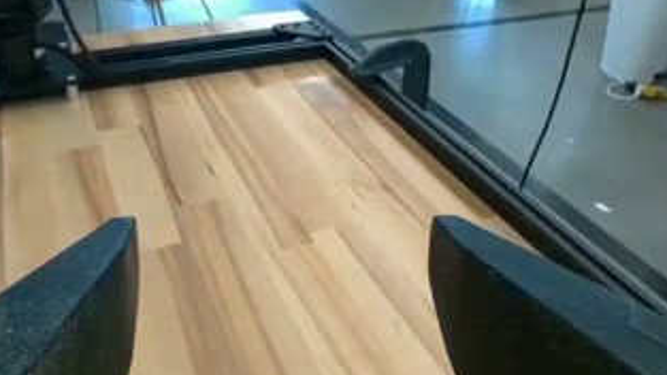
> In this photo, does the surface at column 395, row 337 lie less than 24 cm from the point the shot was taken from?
No
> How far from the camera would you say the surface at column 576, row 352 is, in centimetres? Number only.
7.6
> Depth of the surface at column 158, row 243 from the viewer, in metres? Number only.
0.535
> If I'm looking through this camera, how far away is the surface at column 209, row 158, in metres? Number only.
0.651
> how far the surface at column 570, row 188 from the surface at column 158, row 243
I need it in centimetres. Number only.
196.8
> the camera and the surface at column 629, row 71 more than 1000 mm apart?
Yes
